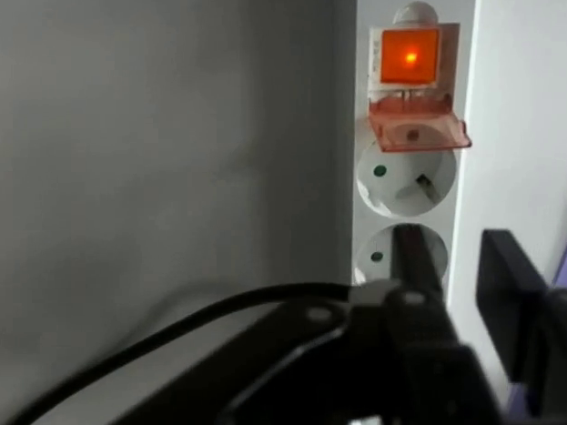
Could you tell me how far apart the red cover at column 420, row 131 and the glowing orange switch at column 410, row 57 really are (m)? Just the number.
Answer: 0.029
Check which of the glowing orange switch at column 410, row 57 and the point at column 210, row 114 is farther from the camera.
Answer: point at column 210, row 114
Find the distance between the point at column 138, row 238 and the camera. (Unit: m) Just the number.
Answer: 0.316
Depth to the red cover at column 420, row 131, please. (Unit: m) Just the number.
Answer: 0.242
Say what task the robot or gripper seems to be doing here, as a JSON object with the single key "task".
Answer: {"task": "apparently plugging a black cable into a wall socket or unplugging it"}
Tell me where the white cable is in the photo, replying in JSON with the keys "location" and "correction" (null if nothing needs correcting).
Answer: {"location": "running from the lower left corner up towards the gripper in the middle", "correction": "the cable is black, not white"}
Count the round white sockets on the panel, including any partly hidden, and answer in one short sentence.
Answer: There are two round white sockets.
